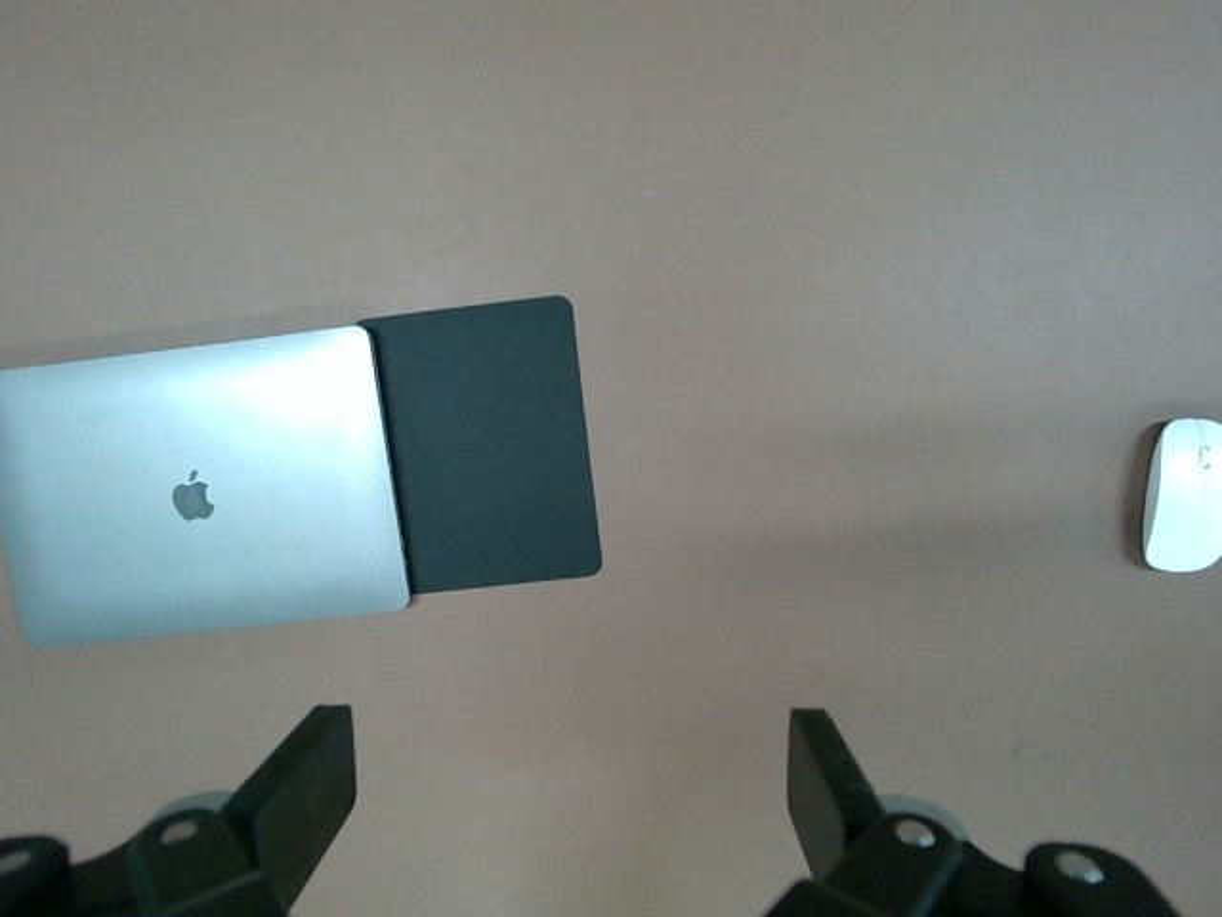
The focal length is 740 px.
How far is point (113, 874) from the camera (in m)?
0.106
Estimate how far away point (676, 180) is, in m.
0.522
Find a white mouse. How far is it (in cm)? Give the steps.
Pixel: (1180, 533)
Opposite edges: (1182, 419), (1182, 570)
Size in pixels = 570 - 419 = 151 px
Actual size ≈ 11.1 cm
Depth = focal length × actual size / size in pixels = 740 × 11.1 / 151 = 54.4 cm
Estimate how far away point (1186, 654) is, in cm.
55.9
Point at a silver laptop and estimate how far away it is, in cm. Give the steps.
Pixel: (197, 488)
Opposite edges: (178, 350), (213, 627)
Size in pixels = √((213 - 178)² + (627 - 350)²) = 279 px
Actual size ≈ 20.9 cm
Depth = focal length × actual size / size in pixels = 740 × 20.9 / 279 = 55.4 cm
